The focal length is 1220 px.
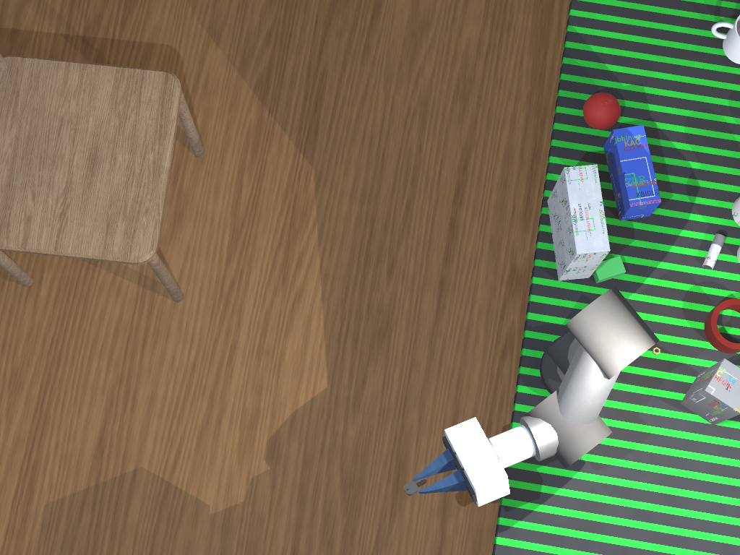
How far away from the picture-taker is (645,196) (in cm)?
233.0

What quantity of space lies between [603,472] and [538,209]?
950 mm

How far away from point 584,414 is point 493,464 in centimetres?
17.1

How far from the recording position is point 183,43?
10.447 ft

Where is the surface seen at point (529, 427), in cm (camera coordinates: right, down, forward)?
(26.4, 24.8, 201.5)

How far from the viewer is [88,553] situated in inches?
113.33

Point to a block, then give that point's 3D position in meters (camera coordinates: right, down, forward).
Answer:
(609, 269), at (0.466, -0.015, 2.367)

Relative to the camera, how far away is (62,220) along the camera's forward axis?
8.504 feet

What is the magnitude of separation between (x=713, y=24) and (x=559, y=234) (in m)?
0.56

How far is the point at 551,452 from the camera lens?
202.0 centimetres

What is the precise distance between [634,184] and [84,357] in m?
1.43

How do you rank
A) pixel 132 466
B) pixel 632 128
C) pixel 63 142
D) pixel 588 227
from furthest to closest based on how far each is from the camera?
pixel 132 466, pixel 63 142, pixel 632 128, pixel 588 227

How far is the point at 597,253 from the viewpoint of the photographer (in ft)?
7.21

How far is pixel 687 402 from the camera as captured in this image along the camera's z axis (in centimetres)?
229.7

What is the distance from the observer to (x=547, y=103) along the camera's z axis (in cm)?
315.1

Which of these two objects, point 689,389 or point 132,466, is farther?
point 132,466

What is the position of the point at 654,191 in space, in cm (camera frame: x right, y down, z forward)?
(54.5, -16.4, 233.2)

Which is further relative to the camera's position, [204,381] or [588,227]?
[204,381]

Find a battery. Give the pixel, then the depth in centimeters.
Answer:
(714, 251), 238.5 centimeters
